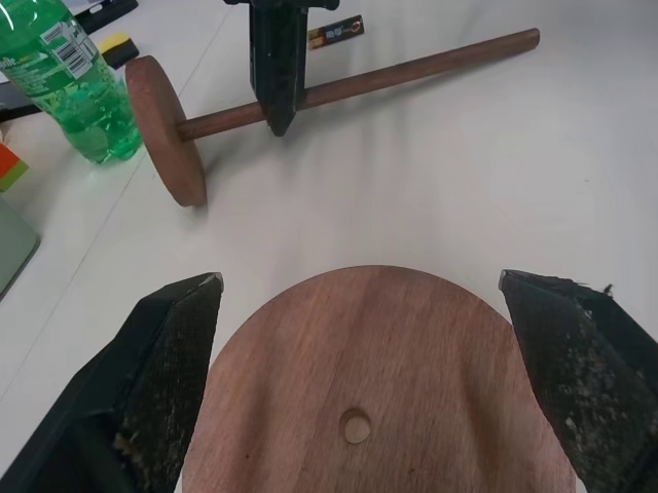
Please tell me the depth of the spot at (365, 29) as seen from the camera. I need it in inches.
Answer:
Estimated at 13.7 in.
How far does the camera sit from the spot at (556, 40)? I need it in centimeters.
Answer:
26.7 cm, roughly.
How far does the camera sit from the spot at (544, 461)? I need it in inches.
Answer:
The depth is 5.2 in.
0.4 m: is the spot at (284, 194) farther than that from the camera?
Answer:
No
